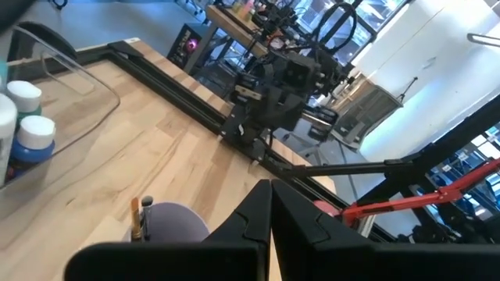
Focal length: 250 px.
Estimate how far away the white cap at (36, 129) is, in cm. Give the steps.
True size ≈ 3.2 cm
Endpoints: (32, 148), (40, 116)
Apparent size = √((40 - 32)² + (148 - 116)²) = 33 px
Distance from the camera = focal length × true size / apparent size = 250 × 3.2 / 33 = 24.2 cm
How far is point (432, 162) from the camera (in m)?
0.571
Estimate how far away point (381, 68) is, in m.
4.206
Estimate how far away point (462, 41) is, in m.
3.721
